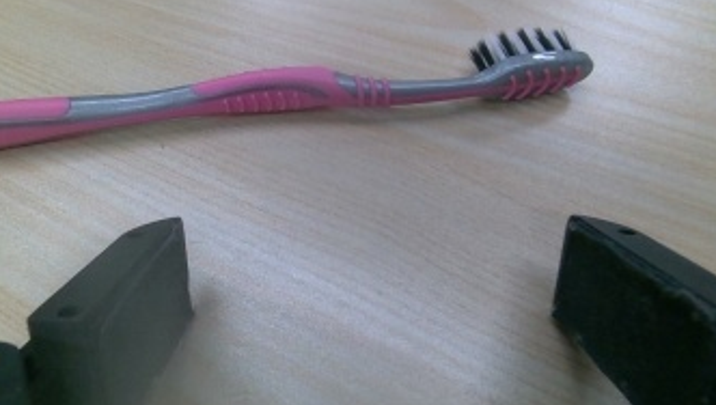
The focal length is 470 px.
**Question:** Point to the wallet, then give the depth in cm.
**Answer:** I'd need a view that shows the wallet, and this one doesn't.

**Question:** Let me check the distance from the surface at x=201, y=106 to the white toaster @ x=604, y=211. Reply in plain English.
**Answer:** The camera can't see the white toaster from here.

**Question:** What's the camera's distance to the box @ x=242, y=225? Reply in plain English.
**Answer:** I don't see the box anywhere in the frame.

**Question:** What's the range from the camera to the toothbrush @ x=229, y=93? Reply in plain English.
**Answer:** From the lens, the toothbrush @ x=229, y=93 is about 12.0 centimetres away.

